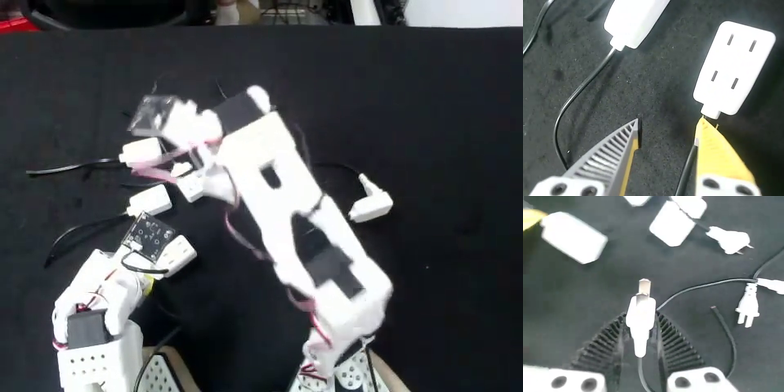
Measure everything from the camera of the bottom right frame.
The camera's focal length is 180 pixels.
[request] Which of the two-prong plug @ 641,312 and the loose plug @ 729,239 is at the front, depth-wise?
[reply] That's the two-prong plug.
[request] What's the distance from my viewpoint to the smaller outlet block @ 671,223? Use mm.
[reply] The camera is 181 millimeters from the smaller outlet block @ 671,223.
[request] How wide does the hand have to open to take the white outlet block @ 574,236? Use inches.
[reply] About 1.5 inches, judging by the image.
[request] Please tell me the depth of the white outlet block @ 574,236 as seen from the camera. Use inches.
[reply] 7.1 inches.
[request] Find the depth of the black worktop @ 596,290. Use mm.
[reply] Roughly 224 millimeters from the viewpoint.
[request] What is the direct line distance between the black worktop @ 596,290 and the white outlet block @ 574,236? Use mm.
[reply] They're about 68 millimeters apart.
